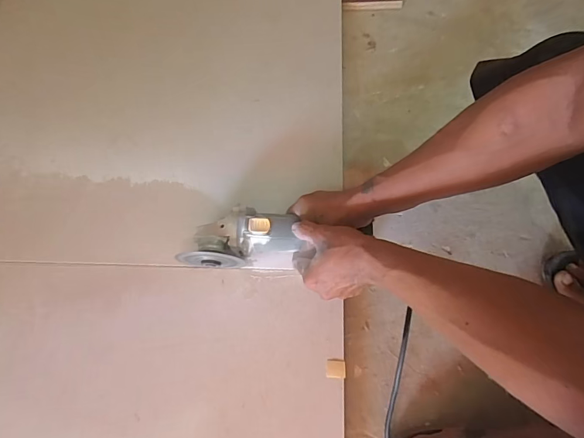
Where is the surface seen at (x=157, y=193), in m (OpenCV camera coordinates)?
(-0.235, -0.044, 0.651)

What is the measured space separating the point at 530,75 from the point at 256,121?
0.452 m

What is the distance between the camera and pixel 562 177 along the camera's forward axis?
0.416 meters

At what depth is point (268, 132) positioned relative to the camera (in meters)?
0.680

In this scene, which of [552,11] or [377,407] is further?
[552,11]

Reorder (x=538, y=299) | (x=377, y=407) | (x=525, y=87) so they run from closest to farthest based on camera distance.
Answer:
(x=538, y=299) < (x=525, y=87) < (x=377, y=407)

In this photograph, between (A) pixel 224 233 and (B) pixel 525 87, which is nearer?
(B) pixel 525 87

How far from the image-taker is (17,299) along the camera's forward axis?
0.594 meters

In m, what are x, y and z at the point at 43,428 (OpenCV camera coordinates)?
(-0.344, 0.290, 0.517)

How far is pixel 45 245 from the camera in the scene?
626mm

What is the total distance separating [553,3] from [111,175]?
991 millimetres

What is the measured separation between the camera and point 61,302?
58.7 cm

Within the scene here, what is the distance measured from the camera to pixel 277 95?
2.316 ft

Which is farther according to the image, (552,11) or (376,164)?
(552,11)

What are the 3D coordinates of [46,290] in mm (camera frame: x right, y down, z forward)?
(-392, 114, 597)

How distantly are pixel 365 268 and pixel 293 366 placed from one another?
211mm

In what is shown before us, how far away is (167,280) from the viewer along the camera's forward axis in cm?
58.8

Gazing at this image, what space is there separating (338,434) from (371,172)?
1.345 ft

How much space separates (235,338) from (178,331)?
3.37 inches

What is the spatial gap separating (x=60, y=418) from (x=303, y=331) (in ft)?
1.176

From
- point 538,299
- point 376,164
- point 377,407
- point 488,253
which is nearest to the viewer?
point 538,299

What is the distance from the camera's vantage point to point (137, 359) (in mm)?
541

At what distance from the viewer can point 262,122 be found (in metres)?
0.688
